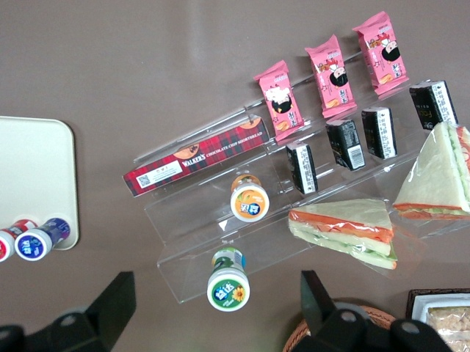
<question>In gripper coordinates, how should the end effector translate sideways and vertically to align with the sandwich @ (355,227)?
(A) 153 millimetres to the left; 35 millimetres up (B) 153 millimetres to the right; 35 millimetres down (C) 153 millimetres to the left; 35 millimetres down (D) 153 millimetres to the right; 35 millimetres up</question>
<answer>(B) 153 millimetres to the right; 35 millimetres down</answer>
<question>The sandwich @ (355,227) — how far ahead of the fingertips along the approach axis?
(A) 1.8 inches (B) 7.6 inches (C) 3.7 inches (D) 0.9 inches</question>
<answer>(B) 7.6 inches</answer>
